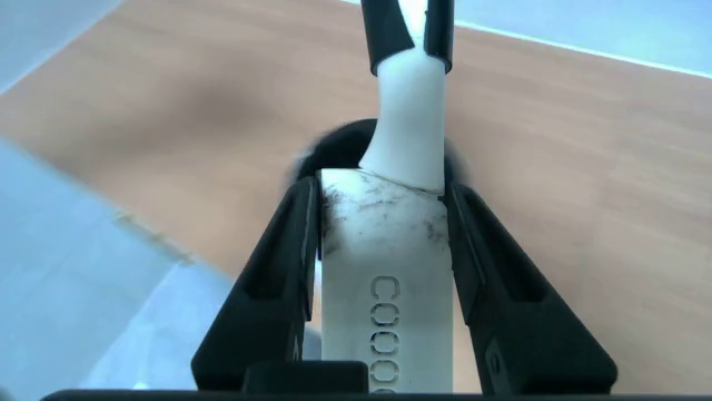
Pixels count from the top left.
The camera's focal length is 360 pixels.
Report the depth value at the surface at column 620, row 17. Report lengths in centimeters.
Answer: 51.7 cm.
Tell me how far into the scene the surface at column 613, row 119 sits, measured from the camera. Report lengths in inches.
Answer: 21.7 in.
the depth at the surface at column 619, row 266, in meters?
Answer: 0.433 m.
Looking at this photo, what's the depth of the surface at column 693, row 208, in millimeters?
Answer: 459 mm.
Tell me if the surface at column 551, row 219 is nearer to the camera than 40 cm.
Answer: No.
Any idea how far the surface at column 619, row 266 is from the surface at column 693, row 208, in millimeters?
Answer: 137 mm.
